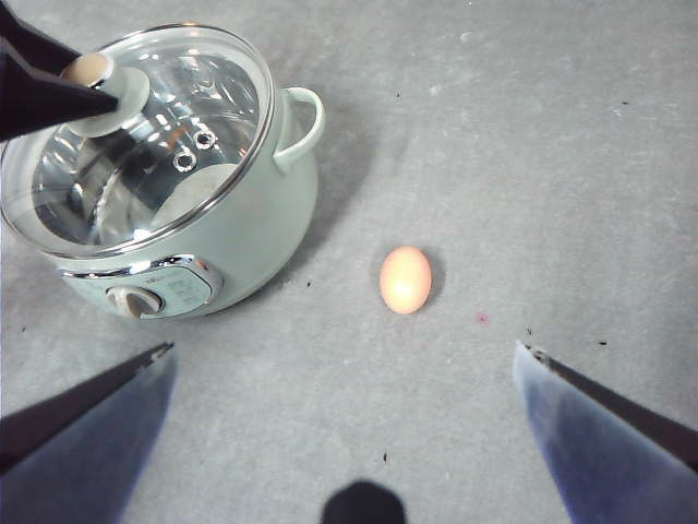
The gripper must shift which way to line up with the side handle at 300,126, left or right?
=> Left for the side handle at 300,126.
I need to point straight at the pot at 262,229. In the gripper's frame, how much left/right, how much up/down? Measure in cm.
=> To center the pot at 262,229 on the tool axis, the gripper moves 7.6 cm to the left and 4.7 cm down.
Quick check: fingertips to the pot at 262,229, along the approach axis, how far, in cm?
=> Looks like 26.0 cm.
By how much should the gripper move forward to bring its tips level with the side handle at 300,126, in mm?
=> 303 mm along the approach axis.
